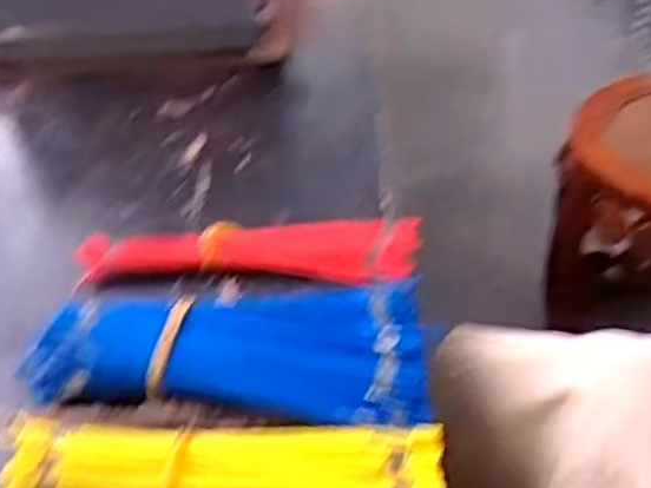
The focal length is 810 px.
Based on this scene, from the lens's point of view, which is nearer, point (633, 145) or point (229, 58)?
point (229, 58)

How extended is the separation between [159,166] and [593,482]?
1.426ft

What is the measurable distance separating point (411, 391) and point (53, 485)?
0.663 feet

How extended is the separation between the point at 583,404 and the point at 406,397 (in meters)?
0.10

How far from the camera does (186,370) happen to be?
0.49m

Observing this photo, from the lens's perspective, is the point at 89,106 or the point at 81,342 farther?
the point at 89,106

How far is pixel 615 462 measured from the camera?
1.476 feet

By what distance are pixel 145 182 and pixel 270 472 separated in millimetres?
323

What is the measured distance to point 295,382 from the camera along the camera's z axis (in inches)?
18.86

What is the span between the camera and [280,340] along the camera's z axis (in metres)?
0.50

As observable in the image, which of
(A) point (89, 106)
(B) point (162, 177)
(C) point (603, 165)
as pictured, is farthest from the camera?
(C) point (603, 165)

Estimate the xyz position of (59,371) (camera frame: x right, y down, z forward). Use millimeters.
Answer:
(-162, 77, 497)

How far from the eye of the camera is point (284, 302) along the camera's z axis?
518mm

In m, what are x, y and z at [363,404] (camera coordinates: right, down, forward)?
(0.022, 0.091, 0.468)

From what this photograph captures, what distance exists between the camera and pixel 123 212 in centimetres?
66.3

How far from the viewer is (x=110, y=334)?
1.626 feet

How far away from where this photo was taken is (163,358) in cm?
48.9

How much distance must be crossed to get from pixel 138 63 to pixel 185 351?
0.44 m

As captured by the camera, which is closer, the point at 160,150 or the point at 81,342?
the point at 81,342

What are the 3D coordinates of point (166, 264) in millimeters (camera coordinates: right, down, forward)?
(-117, 14, 595)

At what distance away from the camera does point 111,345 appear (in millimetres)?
487

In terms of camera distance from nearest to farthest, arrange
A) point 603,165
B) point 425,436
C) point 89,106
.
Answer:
1. point 425,436
2. point 89,106
3. point 603,165

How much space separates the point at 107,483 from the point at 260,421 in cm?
8.9
